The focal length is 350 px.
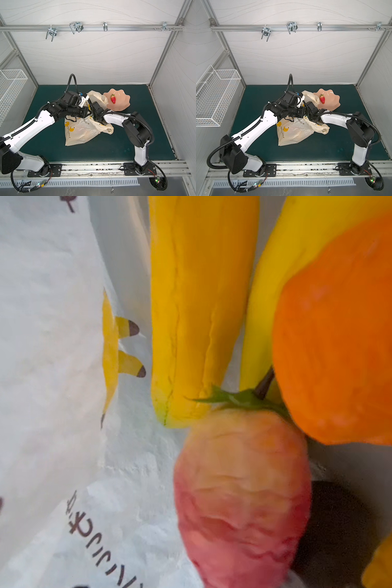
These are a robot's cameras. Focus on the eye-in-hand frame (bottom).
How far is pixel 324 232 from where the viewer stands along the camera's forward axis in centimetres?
8.6

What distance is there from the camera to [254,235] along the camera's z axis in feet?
0.389

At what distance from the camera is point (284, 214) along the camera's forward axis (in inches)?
3.87

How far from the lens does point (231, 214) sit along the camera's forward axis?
0.371ft

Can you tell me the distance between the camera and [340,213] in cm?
8.2

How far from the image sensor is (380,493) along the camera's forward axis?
0.140 m
